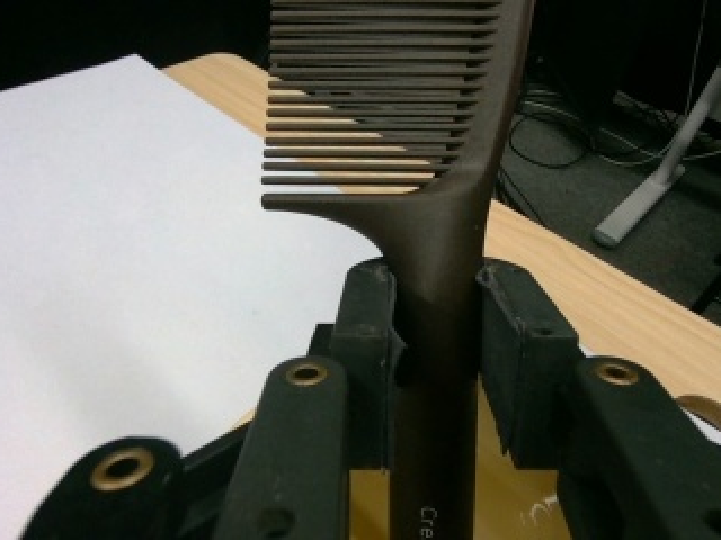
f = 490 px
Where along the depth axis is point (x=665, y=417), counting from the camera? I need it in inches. 2 in
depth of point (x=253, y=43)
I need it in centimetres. 132 cm
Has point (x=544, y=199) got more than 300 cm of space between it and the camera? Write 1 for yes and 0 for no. 0
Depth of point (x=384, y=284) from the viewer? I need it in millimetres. 87 mm
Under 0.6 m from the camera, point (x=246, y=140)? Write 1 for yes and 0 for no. 1
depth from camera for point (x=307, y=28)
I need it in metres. 0.09 m
